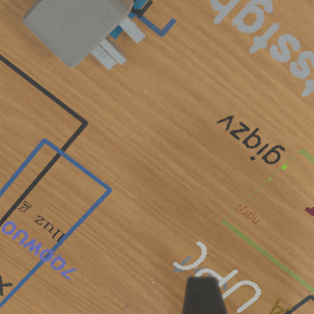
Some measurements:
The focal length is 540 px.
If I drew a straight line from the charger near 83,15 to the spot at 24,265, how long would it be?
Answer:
19.7 cm
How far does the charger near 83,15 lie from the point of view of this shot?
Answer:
26.3 cm
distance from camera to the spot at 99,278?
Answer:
38.2 cm
